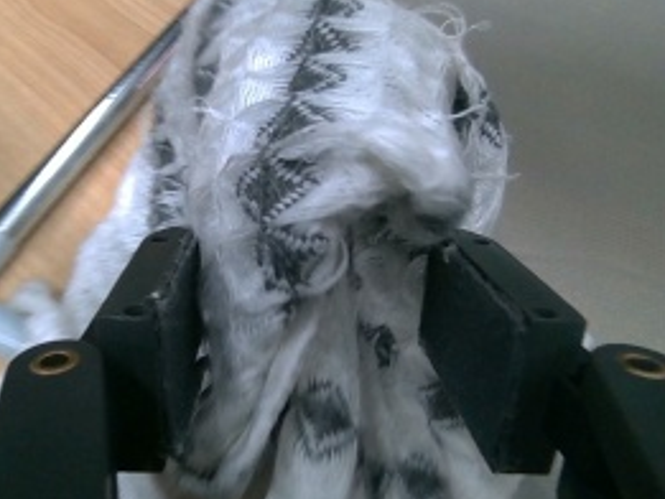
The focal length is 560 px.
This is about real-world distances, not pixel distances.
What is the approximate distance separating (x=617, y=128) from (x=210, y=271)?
0.521 feet

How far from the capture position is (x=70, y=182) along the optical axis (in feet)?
0.496

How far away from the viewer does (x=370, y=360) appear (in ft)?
0.300

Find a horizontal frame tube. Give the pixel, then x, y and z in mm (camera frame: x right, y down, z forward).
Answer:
[62, 184], at (-77, -19, 150)

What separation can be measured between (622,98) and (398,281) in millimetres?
152

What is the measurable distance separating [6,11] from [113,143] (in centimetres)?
8.3

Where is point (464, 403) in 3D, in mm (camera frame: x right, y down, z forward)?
(19, 22, 83)

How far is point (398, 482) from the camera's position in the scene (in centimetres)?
8.7

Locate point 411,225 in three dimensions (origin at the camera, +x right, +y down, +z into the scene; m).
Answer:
(0.012, -0.004, 0.086)

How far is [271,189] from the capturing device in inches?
3.10

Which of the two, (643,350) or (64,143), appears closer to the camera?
(643,350)

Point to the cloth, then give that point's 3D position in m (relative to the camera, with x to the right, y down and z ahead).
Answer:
(329,108), at (-0.001, -0.020, 0.079)

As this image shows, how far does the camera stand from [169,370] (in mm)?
72

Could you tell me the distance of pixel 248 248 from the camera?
8.2 centimetres

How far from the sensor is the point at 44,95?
16.9 centimetres

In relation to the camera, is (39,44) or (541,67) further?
(541,67)

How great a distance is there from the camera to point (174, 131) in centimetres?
10.3

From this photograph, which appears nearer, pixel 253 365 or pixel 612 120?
pixel 253 365

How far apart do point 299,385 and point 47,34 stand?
172mm
